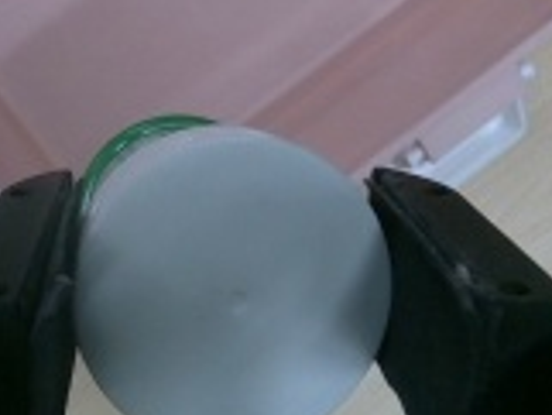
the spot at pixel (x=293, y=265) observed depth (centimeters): 9.3
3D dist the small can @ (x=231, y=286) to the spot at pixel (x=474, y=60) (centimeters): 14.7
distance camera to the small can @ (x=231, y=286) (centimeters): 9.2
